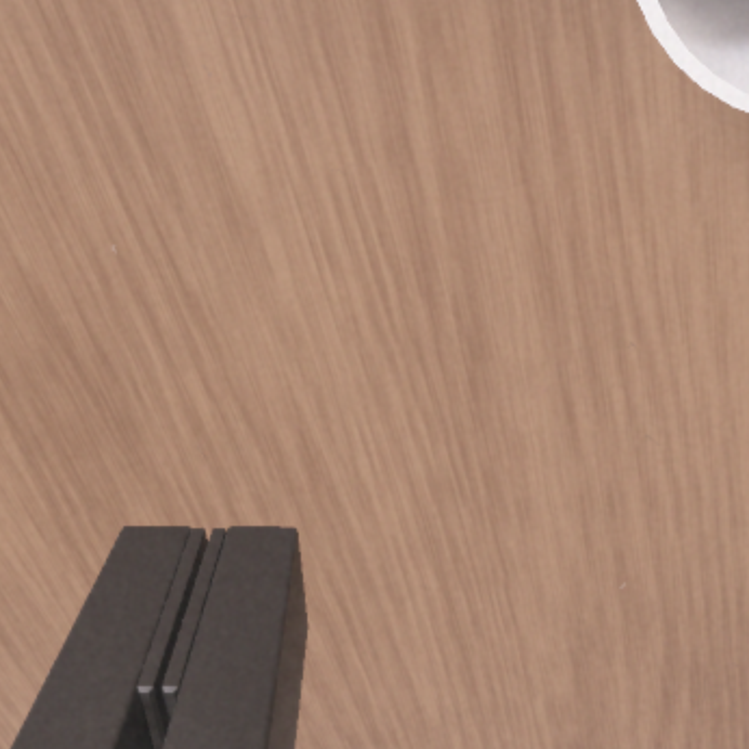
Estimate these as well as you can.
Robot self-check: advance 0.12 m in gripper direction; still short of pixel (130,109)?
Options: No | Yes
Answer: Yes
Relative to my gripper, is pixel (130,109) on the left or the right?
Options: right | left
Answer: left
